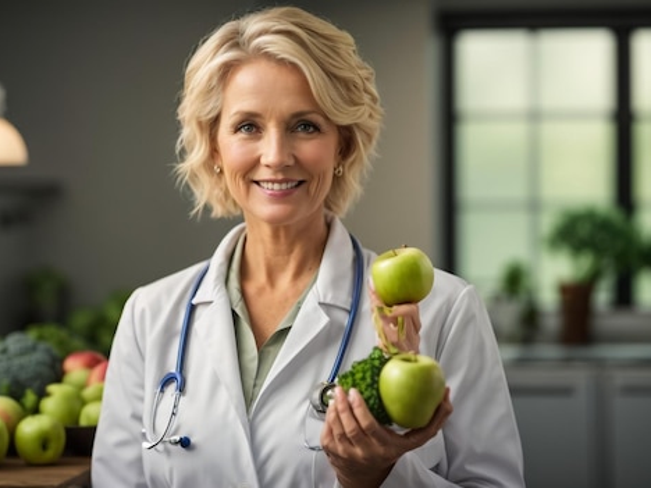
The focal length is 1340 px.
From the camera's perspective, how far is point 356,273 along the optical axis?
2.07 metres

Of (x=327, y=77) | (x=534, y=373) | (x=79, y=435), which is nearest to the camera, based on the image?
(x=327, y=77)

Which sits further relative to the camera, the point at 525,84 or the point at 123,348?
the point at 525,84

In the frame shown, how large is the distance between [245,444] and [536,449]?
13.2ft

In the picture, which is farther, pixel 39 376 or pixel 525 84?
pixel 525 84

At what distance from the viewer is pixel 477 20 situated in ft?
20.8

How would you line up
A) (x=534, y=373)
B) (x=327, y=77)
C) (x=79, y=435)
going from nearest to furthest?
(x=327, y=77)
(x=79, y=435)
(x=534, y=373)

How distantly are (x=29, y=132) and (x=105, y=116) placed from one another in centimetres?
35

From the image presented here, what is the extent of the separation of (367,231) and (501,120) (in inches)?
39.2

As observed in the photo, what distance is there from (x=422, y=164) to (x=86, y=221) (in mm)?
1538

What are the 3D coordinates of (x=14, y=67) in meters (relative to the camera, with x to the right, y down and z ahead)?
(-1.38, -0.79, 6.00)

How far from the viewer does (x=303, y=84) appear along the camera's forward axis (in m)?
1.90

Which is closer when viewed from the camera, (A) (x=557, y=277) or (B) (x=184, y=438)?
(B) (x=184, y=438)

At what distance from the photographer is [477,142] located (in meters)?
6.44

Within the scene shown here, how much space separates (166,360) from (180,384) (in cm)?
6

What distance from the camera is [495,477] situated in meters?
1.88

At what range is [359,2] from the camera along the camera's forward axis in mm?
5870

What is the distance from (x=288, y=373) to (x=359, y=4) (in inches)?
162

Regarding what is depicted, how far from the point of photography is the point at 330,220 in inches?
83.4

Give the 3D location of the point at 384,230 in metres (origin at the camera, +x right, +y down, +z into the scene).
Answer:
(0.26, -0.06, 5.89)

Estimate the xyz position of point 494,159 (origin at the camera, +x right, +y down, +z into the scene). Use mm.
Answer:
(810, -407, 6441)

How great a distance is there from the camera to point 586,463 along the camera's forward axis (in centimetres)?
575

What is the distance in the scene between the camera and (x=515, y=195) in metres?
6.48
